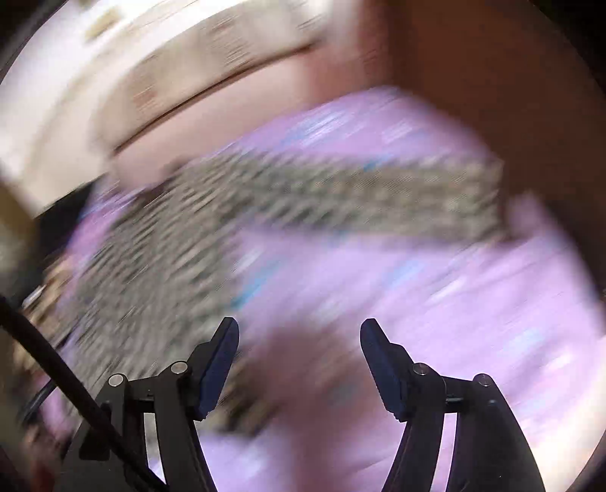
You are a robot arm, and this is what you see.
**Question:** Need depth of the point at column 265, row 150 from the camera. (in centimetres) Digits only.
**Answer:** 46.3

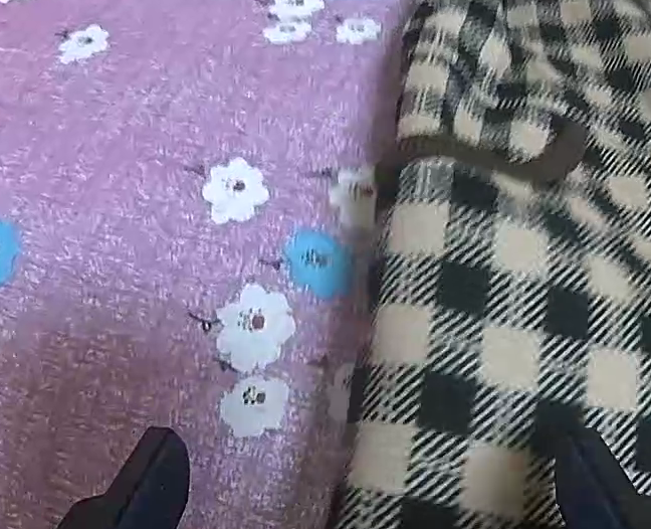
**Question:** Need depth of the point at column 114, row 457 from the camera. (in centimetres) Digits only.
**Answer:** 16.3

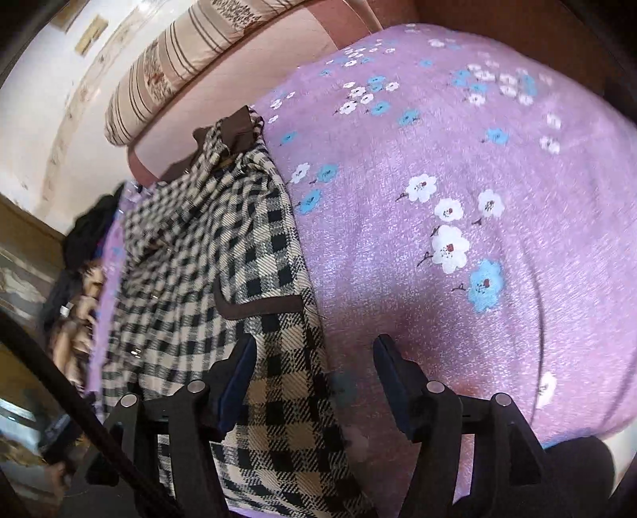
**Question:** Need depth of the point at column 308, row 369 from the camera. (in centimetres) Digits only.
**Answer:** 12.6

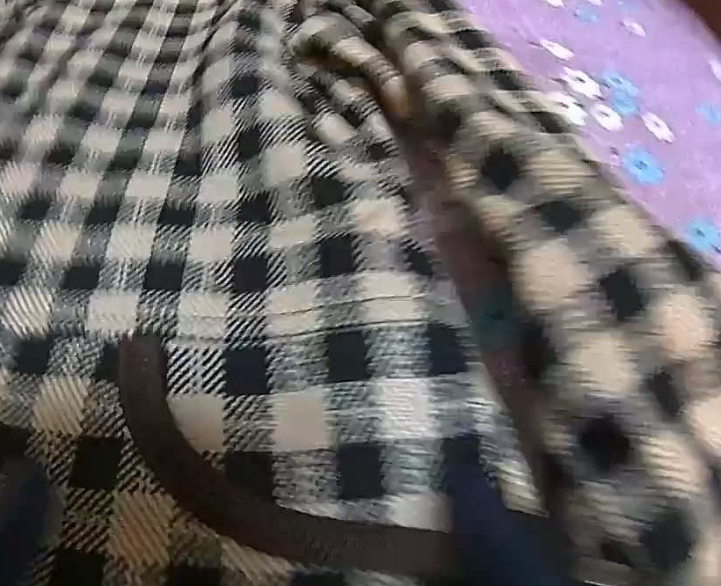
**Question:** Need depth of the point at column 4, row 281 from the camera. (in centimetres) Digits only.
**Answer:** 15.5

